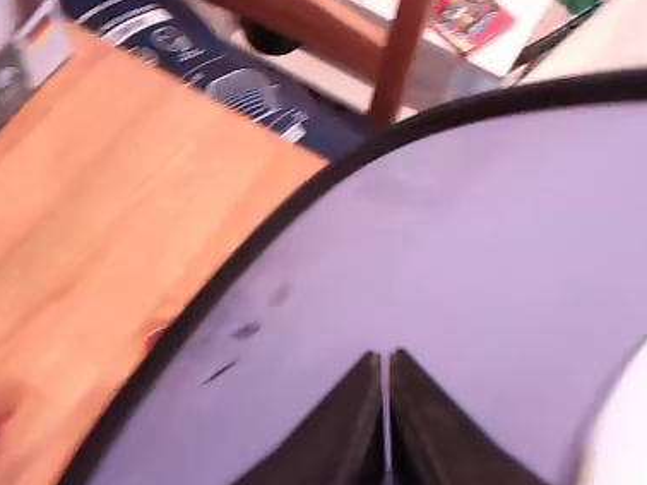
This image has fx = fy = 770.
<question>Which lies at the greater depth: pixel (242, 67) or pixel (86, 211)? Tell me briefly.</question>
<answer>Pixel (242, 67), I'd say.</answer>
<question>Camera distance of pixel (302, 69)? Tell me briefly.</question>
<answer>Looks like 108.3 centimetres.</answer>
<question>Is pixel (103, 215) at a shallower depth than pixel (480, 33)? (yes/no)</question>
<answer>Yes.</answer>
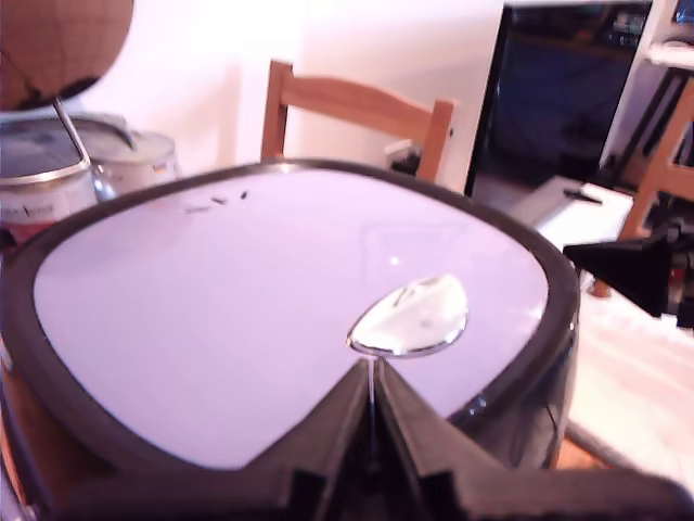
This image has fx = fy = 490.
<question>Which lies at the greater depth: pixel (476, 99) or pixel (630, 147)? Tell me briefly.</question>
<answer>Pixel (630, 147), I'd say.</answer>
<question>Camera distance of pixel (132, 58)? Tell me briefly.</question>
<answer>Looks like 69.0 centimetres.</answer>
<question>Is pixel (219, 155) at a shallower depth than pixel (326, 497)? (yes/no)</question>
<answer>No.</answer>
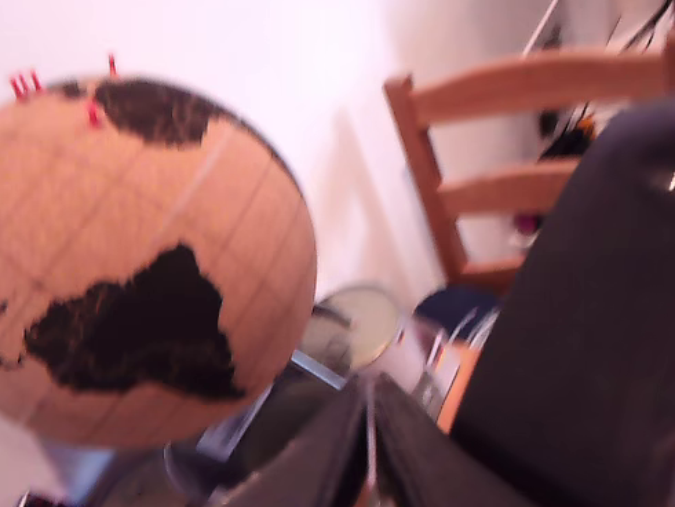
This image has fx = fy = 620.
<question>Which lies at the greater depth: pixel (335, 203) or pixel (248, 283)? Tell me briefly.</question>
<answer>Pixel (335, 203), I'd say.</answer>
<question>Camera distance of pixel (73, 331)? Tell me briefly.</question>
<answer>Looks like 30.0 centimetres.</answer>
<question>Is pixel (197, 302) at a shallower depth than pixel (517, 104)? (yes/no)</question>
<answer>Yes.</answer>
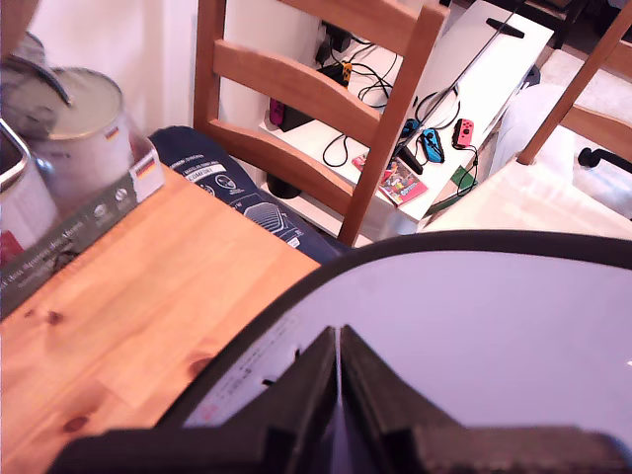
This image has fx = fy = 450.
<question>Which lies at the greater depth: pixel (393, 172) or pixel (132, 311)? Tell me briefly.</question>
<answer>Pixel (393, 172), I'd say.</answer>
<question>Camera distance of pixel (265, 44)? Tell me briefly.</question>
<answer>Looks like 97.2 centimetres.</answer>
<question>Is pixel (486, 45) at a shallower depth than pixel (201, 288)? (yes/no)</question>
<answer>No.</answer>
